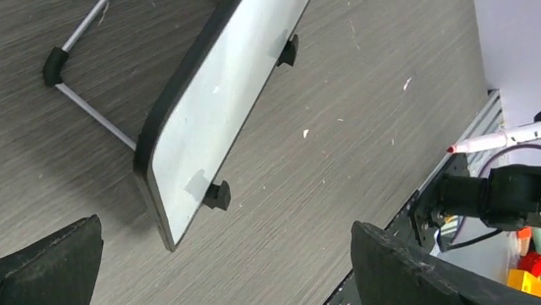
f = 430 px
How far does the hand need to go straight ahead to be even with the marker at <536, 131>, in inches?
3.4 inches

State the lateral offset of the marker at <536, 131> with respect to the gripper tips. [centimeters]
Right 17.2 centimeters

